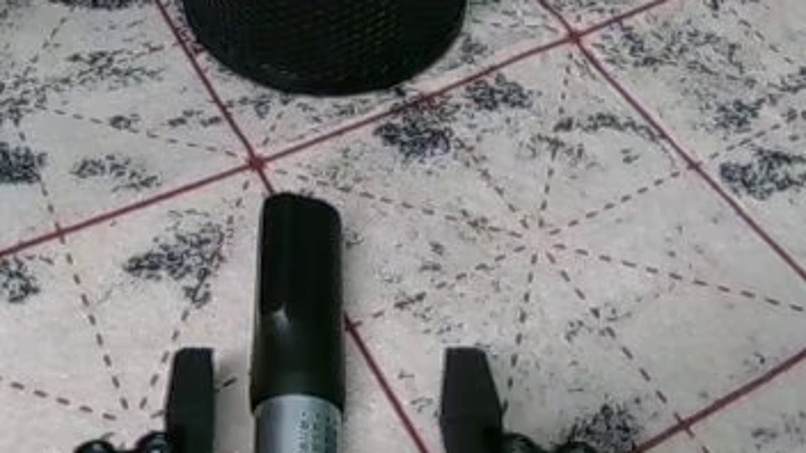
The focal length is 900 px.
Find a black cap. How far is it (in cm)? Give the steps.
Location: (301, 245)
Edges: (257, 302), (340, 302)
Size in pixels = 340 - 257 = 83 px
Physical size ≈ 1.7 cm
Distance from the camera = focal length * physical size / size in pixels = 900 * 1.7 / 83 = 18.4 cm
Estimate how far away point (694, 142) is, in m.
0.23
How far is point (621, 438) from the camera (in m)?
0.18
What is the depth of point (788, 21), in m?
0.26
